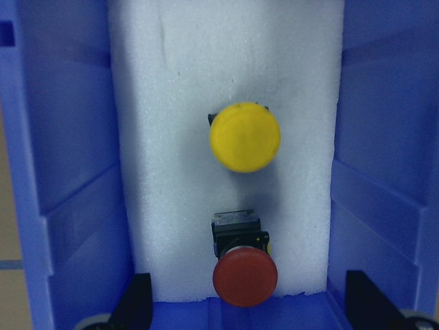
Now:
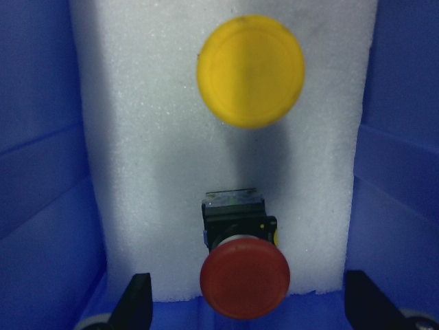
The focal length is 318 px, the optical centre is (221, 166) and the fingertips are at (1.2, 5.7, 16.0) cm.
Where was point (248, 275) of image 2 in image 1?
[247, 274]
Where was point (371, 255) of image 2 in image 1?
[346, 262]
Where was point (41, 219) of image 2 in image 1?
[91, 240]
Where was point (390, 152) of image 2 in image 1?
[355, 184]
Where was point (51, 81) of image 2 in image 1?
[99, 134]
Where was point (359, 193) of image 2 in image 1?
[335, 213]
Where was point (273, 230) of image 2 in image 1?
[266, 242]
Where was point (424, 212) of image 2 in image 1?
[382, 233]
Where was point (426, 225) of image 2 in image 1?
[384, 243]
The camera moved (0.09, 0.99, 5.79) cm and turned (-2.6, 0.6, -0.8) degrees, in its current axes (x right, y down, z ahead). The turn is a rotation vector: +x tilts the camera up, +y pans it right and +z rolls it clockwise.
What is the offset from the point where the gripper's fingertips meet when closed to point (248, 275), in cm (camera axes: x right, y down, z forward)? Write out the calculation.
In image 1: (247, 274)
Lens distortion: small
Corrected for the turn = (247, 274) rotated by (2.6, -0.6, 0.8) degrees = (242, 258)
Shift in y = 258 - 275 = -17 px
Pixels from centre = 258 - 166 = 92 px
Depth = (focal length · move down - pixels from centre · move ahead) / shift = (318 · 0.99 - 92 · 5.79) / (-17) = (314.82 - 532.68) / (-17) = -217.86 / (-17) = 12.8 cm
Right of the camera = (x - centre x) · depth / focal length = (248 - 221) · 12.8 / 318 = 1.1 cm
Down from the camera = (y - centre y) · depth / focal length = (275 - 166) · 12.8 / 318 = 4.4 cm
From the fingertips = (right, down, depth) - fingertips = (1.1, 4.4, 12.8) - (1.2, 5.7, 16.0) = (-0.1, -1.3, -3.2) cm
Between the fingers? maybe
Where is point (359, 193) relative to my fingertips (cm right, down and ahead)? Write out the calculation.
In image 1: (335, 213)
Lens distortion: small
Corrected for the turn = (335, 213) rotated by (2.6, -0.6, 0.8) degrees = (330, 200)
Shift in x = 330 - 359 = -29 px
Pixels from centre = 330 - 221 = 109 px
Depth = (focal length · move right - pixels from centre · move ahead) / shift = (318 · 0.09 - 109 · 5.79) / (-29) = (28.62 - 631.11) / (-29) = -602.49 / (-29) = 20.8 cm
Right of the camera = (x - centre x) · depth / focal length = (359 - 221) · 20.8 / 318 = 9.0 cm
Down from the camera = (y - centre y) · depth / focal length = (193 - 166) · 20.8 / 318 = 1.8 cm
From the fingertips = (right, down, depth) - fingertips = (9.0, 1.8, 20.8) - (1.2, 5.7, 16.0) = (7.8, -3.9, 4.8) cm
Between the fingers? no
